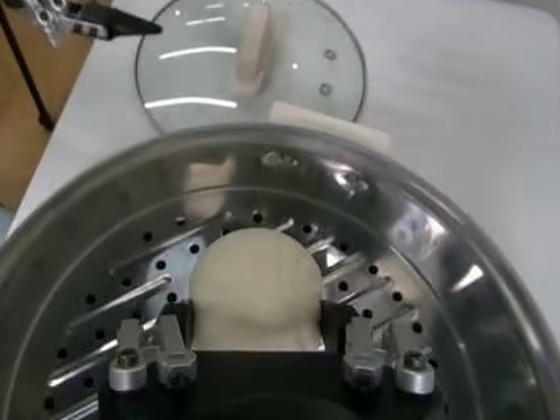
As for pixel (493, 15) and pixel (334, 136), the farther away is pixel (493, 15).
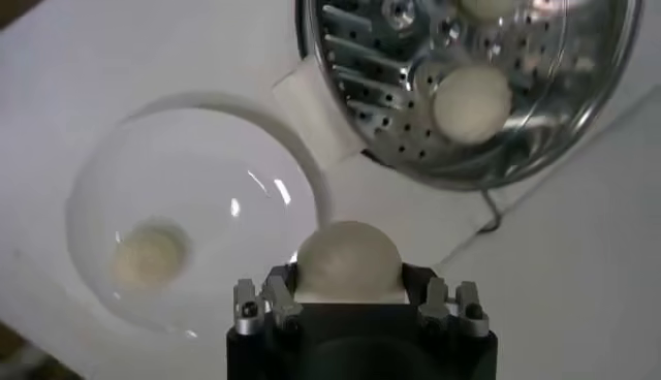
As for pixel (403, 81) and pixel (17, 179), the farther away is pixel (17, 179).
